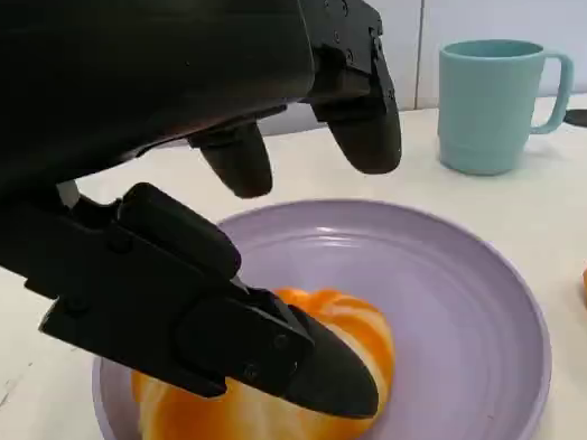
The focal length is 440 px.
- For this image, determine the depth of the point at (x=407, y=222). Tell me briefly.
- 274 mm.
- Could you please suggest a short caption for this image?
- Gripper above a purple plate
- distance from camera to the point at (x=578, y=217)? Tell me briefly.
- Roughly 303 mm.
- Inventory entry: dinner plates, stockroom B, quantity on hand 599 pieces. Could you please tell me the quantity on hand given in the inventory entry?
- 599 pieces
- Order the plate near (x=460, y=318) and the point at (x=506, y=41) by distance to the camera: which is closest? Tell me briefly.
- The plate near (x=460, y=318), I think.
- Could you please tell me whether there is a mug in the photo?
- Yes, there is.
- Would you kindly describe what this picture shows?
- Black gripper fingers reach over a purple plate holding an orange and white item, with a light teal mug standing behind it on a white surface.
